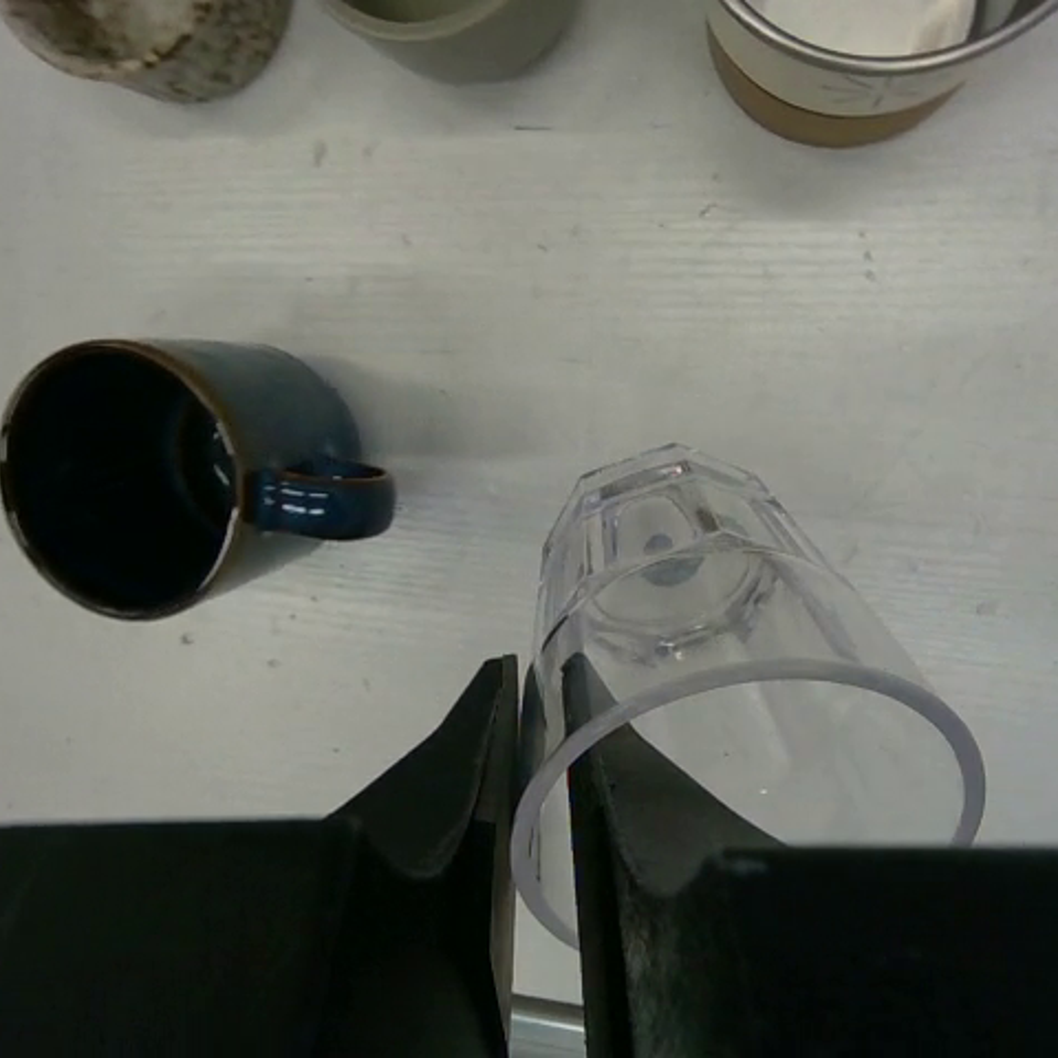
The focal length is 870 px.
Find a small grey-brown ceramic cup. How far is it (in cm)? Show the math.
Location: (166, 49)
Edges: (34, 51), (274, 51)
Size in pixels = 274 - 34 = 240 px
True size ≈ 6.0 cm
Depth = focal length · true size / size in pixels = 870 · 6.0 / 240 = 21.8 cm
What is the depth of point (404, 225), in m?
0.25
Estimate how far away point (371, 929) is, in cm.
3.1
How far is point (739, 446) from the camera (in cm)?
24.2
